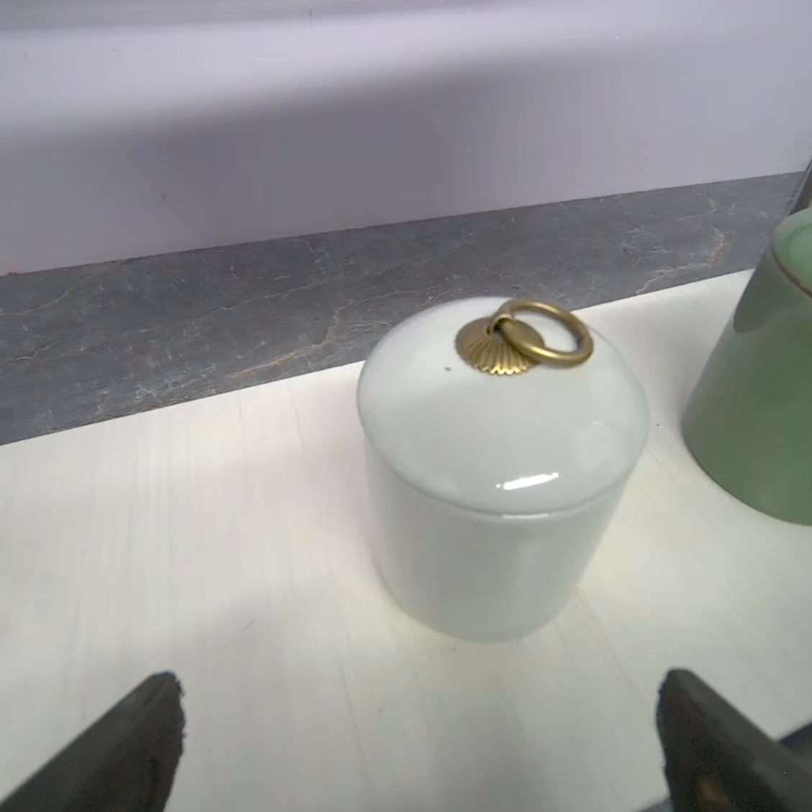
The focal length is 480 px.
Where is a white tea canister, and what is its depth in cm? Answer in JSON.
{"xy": [500, 397], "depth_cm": 11.5}
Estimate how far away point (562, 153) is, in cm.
54.0
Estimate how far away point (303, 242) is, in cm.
47.9
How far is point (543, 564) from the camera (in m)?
0.13
